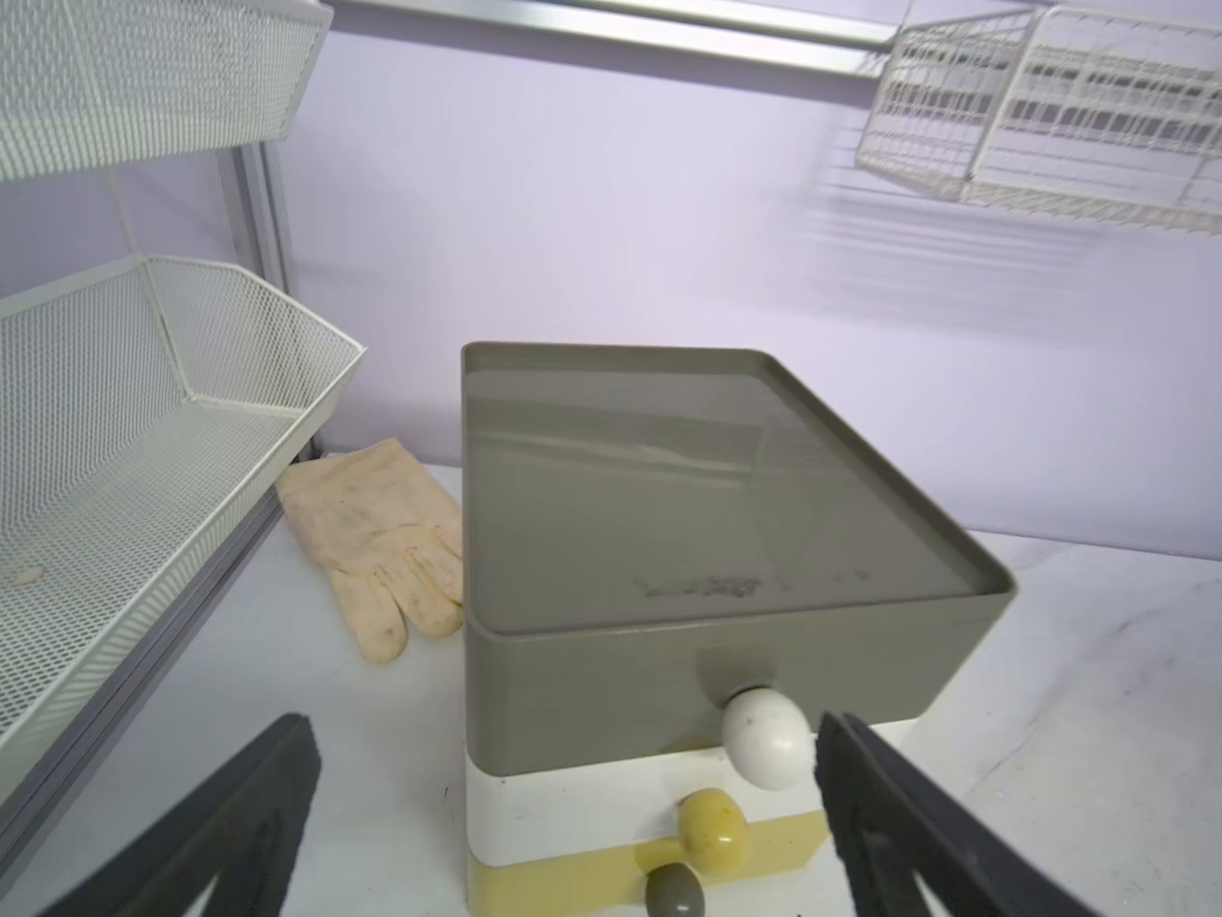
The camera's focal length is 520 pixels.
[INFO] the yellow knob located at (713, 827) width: 2.8 centimeters.
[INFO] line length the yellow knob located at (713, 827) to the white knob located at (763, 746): 6.5 centimeters.
